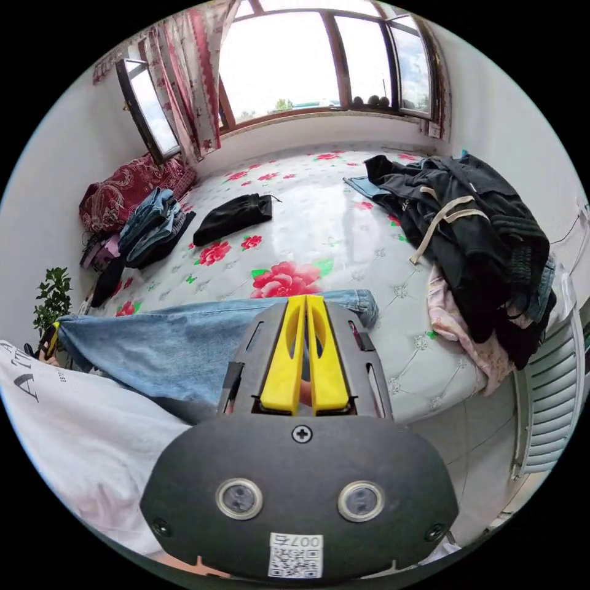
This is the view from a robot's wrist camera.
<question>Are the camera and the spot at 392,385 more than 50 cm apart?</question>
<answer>no</answer>
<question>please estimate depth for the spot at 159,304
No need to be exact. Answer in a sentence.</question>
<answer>I'd estimate 53 cm.</answer>
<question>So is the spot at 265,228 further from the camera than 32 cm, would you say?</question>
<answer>yes</answer>
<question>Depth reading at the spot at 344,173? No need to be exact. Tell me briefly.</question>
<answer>Roughly 85 cm from the viewpoint.</answer>
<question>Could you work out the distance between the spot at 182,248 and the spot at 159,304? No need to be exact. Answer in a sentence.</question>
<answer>They're about 32 cm apart.</answer>
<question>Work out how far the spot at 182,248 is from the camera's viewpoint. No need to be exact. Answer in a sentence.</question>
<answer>It's roughly 71 cm from the lens.</answer>
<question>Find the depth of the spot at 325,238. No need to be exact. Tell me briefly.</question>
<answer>54 cm, roughly.</answer>
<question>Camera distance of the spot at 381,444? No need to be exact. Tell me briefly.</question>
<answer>Around 4 cm.</answer>
